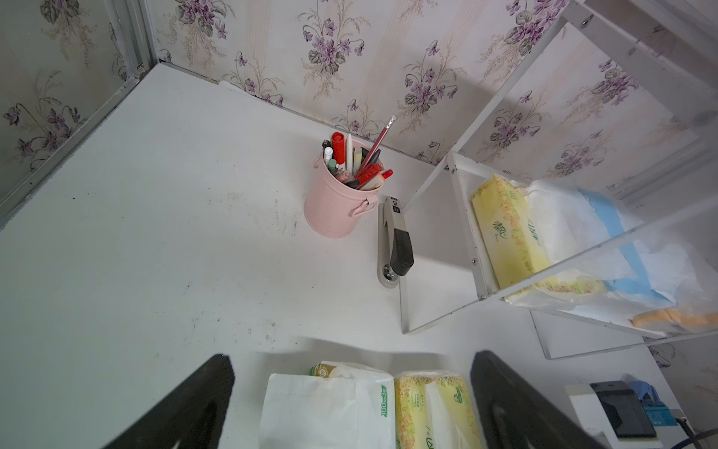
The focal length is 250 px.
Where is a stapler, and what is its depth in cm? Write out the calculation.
Location: (395, 254)
Edge pixels: (395, 287), (396, 198)
Apparent size = √((396 - 395)² + (287 - 198)²) = 89 px
Real size ≈ 14.4 cm
Distance from the camera = focal length × real size / apparent size = 250 × 14.4 / 89 = 40.4 cm
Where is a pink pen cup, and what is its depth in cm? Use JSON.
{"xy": [335, 206], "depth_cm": 34.8}
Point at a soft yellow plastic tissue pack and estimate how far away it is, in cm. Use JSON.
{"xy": [509, 232], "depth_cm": 24.3}
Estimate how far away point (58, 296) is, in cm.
25.4
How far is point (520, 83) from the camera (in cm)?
51.6
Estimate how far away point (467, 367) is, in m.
0.38
